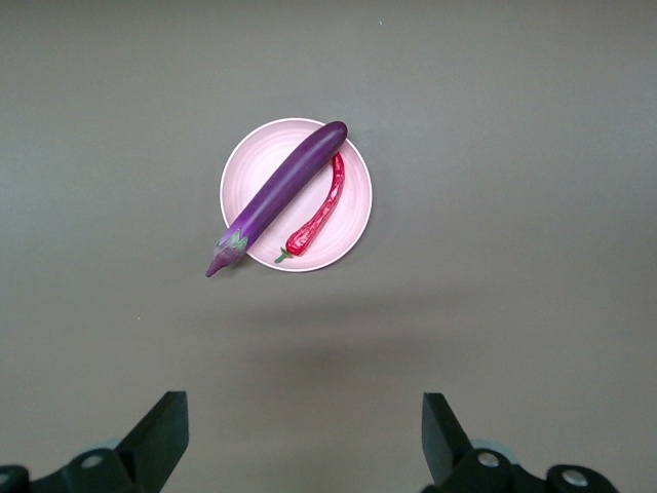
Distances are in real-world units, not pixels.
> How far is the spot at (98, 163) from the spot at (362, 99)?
About 369 millimeters
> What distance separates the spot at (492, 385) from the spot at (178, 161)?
About 532 millimeters
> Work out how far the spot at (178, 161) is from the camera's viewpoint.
About 535 millimeters
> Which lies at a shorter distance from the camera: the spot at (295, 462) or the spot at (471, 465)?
The spot at (471, 465)
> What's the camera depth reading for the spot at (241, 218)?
About 475 millimeters
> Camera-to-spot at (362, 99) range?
About 522 millimeters
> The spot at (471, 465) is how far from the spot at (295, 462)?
About 542 millimeters
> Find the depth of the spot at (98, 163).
About 539 millimeters
